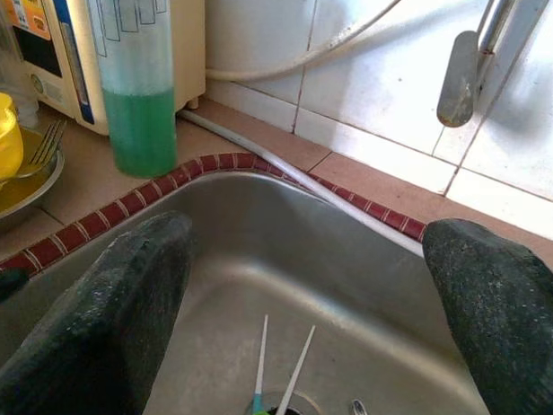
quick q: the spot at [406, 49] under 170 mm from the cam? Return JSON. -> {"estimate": false}
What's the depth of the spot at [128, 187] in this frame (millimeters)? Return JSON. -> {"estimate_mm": 334}
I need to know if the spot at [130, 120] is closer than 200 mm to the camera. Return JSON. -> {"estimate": false}
